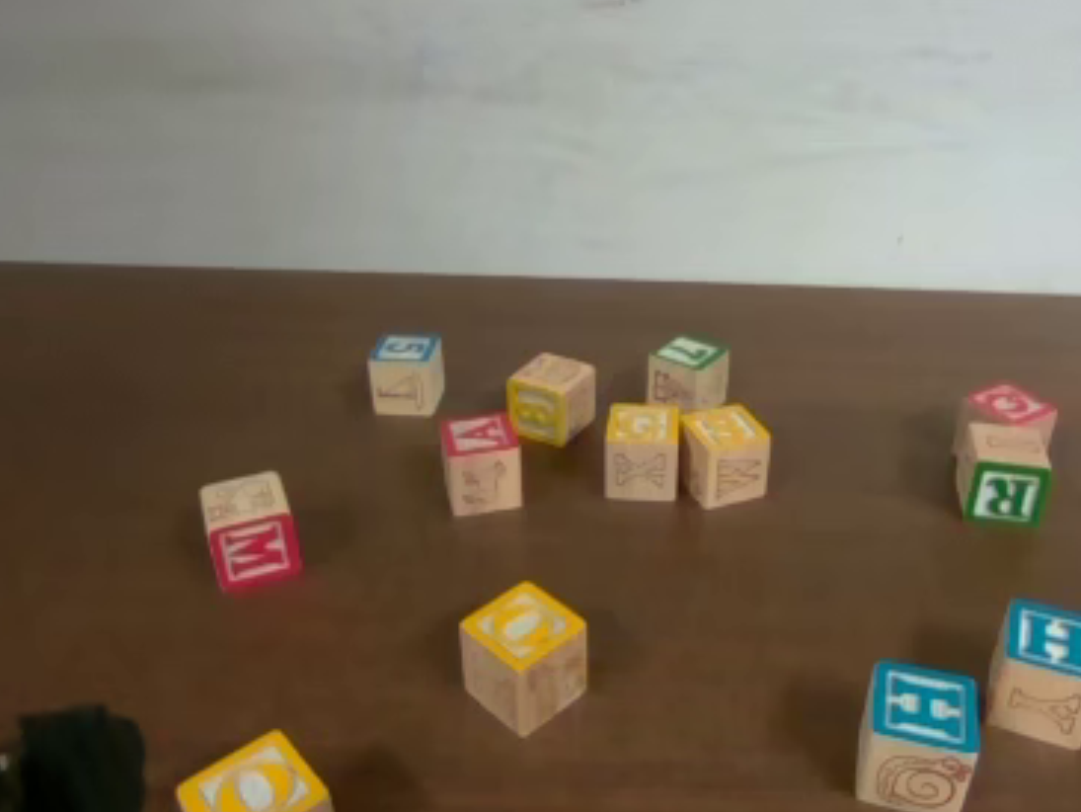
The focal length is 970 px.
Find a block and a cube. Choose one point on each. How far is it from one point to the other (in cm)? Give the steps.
Block: pixel (253, 804), depth ≈ 24.8 cm
Cube: pixel (919, 739), depth ≈ 27.0 cm
Difference across the image ≈ 18.0 cm
Depth difference = 27.0 - 24.8 = 2.2 cm
Straight-line distance = √(difference across the image² + depth difference²) = √(18.0² + 2.2²) = 18.1 cm
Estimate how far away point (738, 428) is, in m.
0.41
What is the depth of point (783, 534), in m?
0.40
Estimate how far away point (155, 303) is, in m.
0.59
